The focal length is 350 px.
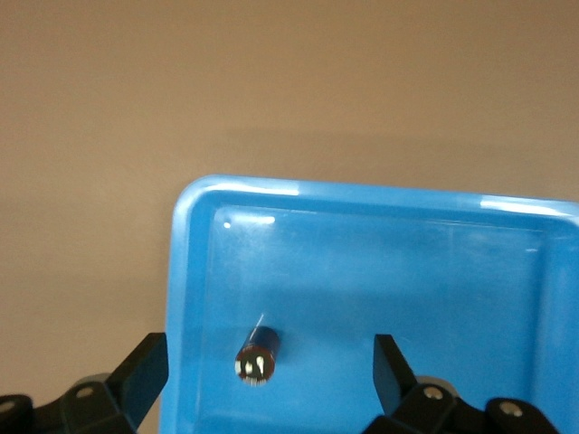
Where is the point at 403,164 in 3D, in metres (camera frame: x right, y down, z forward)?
(0.092, -0.047, 0.290)

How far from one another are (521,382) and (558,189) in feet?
0.532

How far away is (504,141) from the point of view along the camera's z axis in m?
0.285

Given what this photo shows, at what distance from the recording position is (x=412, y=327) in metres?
0.293

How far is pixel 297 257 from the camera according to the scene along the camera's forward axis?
29.6 centimetres

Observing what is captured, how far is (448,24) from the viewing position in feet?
0.939

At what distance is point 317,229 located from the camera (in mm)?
295

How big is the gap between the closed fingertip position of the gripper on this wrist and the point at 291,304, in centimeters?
13.4

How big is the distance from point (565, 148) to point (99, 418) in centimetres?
35.1

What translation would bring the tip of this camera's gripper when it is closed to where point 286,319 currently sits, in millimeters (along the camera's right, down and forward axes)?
(5, 22, 134)

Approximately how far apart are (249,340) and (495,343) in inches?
8.01

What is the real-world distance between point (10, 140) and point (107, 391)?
306 millimetres

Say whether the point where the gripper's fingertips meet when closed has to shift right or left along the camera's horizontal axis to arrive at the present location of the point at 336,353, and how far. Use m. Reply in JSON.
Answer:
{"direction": "right", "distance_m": 0.047}

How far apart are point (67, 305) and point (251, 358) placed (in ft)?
0.597

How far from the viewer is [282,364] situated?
0.299 meters

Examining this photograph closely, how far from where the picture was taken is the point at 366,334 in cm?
29.5

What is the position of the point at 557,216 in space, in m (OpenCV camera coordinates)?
(0.194, -0.003, 0.254)

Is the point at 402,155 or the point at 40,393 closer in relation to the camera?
the point at 402,155

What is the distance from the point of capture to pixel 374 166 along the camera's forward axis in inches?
11.48

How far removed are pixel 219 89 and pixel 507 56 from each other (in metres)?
0.239

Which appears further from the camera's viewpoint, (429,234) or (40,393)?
(40,393)

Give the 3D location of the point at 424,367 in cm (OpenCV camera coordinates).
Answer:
(11.1, 12.3, 29.3)

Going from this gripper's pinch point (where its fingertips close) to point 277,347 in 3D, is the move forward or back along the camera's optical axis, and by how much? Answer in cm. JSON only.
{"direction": "forward", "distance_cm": 11.9}

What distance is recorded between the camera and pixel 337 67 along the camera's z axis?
0.956ft
